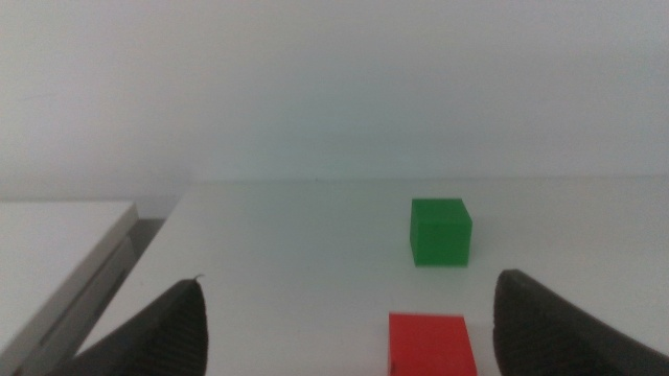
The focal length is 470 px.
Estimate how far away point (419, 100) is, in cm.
60.4
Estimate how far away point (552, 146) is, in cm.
62.8
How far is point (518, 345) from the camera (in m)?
0.105
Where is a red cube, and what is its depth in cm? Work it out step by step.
Location: (431, 348)
Endpoints: (389, 344), (469, 344)
Size in the image = 469 - 389 = 80 px
Physical size: about 5.0 cm
Distance from the camera = focal length * physical size / size in the image = 470 * 5.0 / 80 = 29.4 cm
